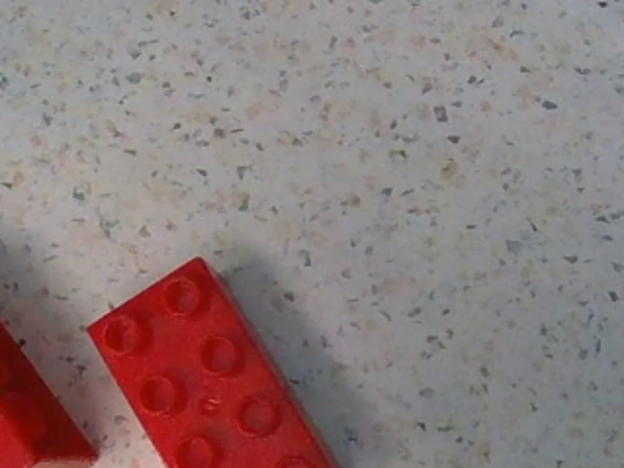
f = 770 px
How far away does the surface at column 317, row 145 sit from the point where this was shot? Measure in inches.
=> Its depth is about 8.1 inches.
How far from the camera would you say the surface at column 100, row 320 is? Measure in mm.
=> 181 millimetres, roughly.
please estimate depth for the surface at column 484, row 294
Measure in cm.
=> Somewhere near 18.9 centimetres.
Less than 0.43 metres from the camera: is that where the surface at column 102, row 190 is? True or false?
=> True.
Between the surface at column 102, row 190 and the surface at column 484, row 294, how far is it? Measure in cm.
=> 10.4 centimetres or so.
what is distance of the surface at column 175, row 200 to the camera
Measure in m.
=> I'd say 0.208 metres.
